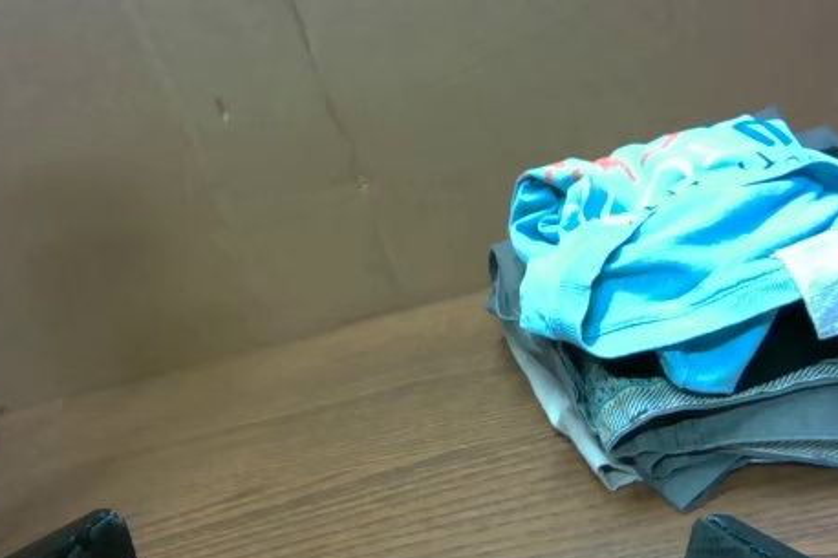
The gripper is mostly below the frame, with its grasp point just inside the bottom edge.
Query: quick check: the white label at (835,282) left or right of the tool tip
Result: right
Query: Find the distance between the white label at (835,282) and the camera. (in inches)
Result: 10.3 inches
